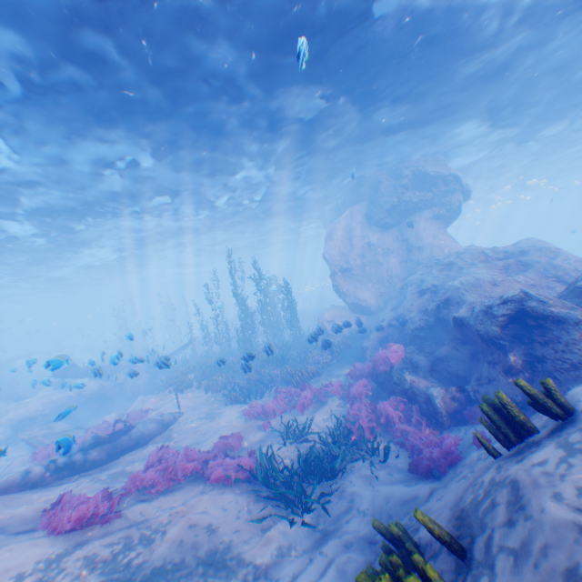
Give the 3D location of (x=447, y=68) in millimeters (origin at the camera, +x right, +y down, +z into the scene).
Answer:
(6385, -9049, 11844)

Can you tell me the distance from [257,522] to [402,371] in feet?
20.3

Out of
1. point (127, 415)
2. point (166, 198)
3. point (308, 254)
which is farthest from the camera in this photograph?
point (308, 254)

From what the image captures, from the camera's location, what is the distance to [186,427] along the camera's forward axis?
42.3 ft

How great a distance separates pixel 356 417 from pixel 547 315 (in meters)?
6.11

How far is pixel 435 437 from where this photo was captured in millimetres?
7852

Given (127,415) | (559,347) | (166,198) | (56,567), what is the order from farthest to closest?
(166,198) > (127,415) > (559,347) > (56,567)

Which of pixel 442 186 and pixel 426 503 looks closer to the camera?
pixel 426 503

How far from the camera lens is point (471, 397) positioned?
854 cm

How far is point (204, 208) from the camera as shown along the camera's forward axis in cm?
2305

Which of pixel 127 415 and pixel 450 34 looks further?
pixel 127 415

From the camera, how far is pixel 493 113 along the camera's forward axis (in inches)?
643

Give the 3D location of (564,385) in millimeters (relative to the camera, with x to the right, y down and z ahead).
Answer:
(5932, 2043, 6316)

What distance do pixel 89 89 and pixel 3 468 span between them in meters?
17.3

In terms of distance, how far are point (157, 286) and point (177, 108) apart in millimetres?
72946

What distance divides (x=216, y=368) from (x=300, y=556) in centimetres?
1456

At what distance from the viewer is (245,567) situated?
5.38 metres

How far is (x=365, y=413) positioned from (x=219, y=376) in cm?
1054

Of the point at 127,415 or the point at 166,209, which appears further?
the point at 166,209

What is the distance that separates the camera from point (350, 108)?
13328mm

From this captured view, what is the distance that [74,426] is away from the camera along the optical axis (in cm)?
1448

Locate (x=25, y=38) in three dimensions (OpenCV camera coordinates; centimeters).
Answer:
(-686, -653, 754)

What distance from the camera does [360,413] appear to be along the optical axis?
31.2 ft
